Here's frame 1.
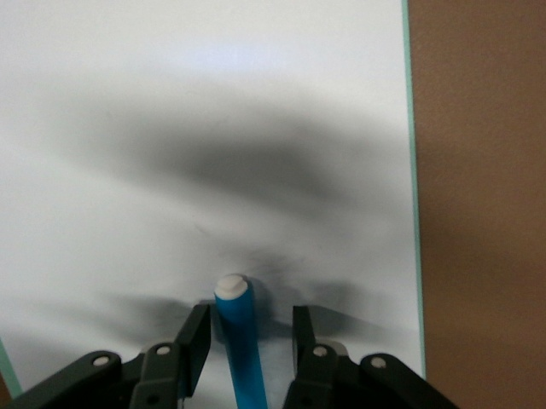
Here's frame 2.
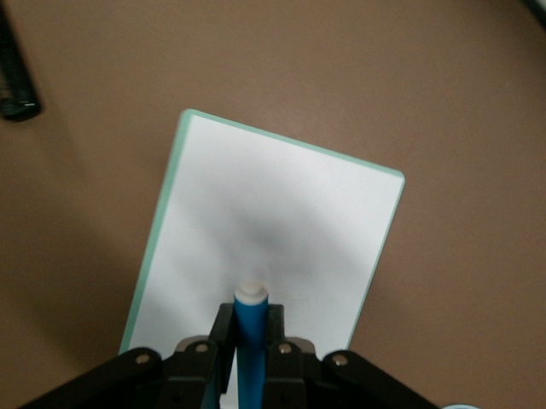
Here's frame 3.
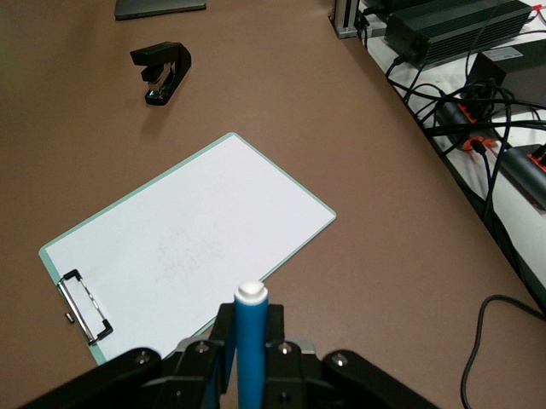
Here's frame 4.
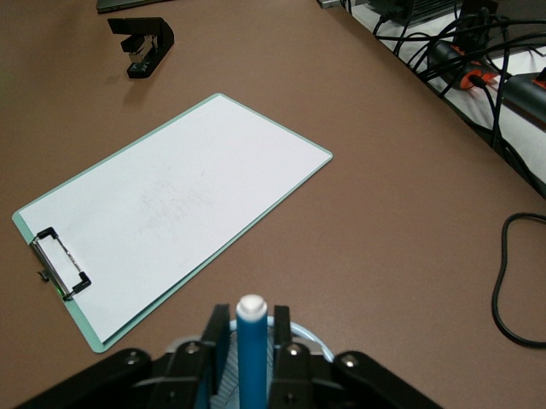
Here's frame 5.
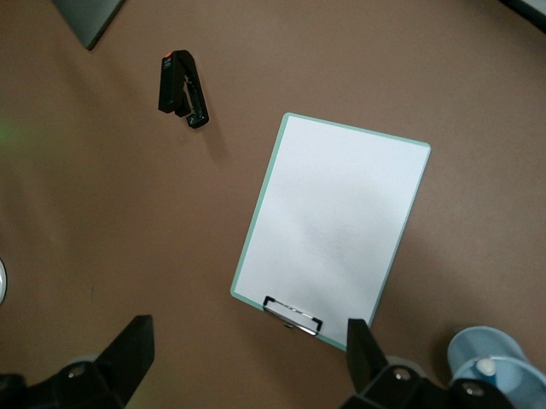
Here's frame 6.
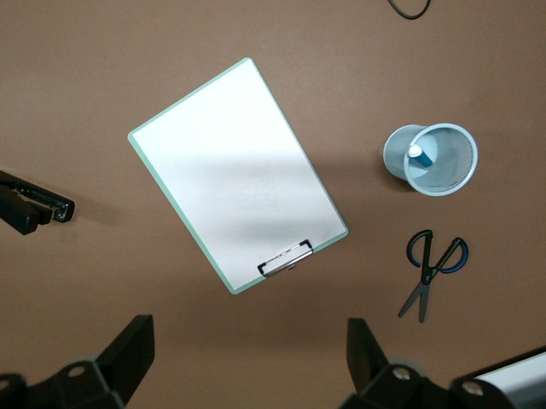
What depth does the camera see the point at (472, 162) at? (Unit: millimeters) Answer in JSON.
{"estimate_mm": 404}
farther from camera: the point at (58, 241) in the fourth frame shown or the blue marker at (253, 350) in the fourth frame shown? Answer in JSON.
{"estimate": "point at (58, 241) in the fourth frame shown"}
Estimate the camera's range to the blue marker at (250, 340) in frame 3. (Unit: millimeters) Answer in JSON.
{"estimate_mm": 154}
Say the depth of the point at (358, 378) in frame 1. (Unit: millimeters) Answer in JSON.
{"estimate_mm": 108}
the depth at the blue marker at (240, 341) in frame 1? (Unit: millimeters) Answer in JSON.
{"estimate_mm": 151}
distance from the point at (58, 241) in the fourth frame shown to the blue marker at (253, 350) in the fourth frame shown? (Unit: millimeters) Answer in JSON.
{"estimate_mm": 286}
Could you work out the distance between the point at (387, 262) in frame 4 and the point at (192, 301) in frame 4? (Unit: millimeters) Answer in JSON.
{"estimate_mm": 179}
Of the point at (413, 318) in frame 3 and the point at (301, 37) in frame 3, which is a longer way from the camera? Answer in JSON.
{"estimate": "point at (301, 37) in frame 3"}
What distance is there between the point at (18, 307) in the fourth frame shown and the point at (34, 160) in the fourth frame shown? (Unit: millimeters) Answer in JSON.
{"estimate_mm": 221}
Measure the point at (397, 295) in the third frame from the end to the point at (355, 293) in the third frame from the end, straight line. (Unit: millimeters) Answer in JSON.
{"estimate_mm": 36}
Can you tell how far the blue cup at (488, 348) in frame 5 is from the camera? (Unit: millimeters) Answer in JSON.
{"estimate_mm": 341}
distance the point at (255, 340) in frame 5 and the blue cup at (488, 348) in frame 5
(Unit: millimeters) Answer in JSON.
{"estimate_mm": 321}
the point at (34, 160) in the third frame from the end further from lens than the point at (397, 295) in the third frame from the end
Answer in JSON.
{"estimate": true}
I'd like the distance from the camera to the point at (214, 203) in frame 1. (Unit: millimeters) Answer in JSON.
{"estimate_mm": 149}
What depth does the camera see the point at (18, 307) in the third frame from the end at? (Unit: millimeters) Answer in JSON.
{"estimate_mm": 301}
